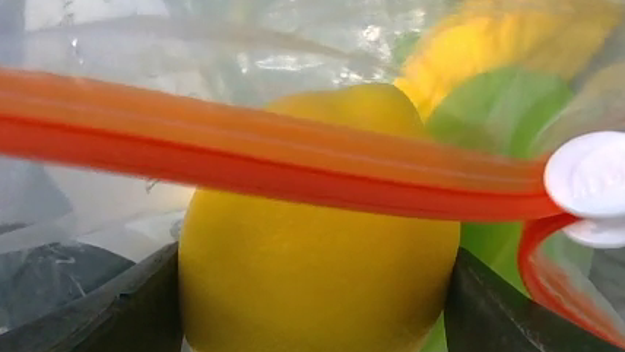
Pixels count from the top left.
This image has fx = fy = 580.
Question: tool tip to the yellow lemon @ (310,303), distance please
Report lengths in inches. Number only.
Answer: 1.4

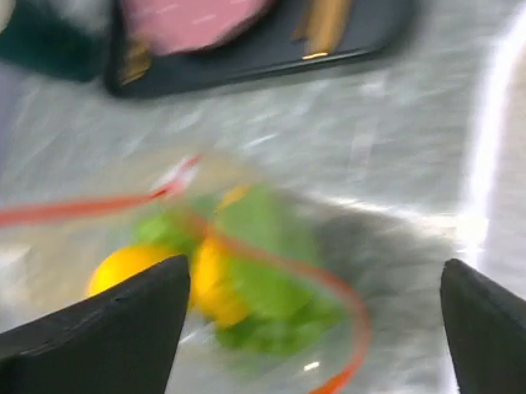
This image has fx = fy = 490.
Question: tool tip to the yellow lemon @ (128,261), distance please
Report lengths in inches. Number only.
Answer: 8.5

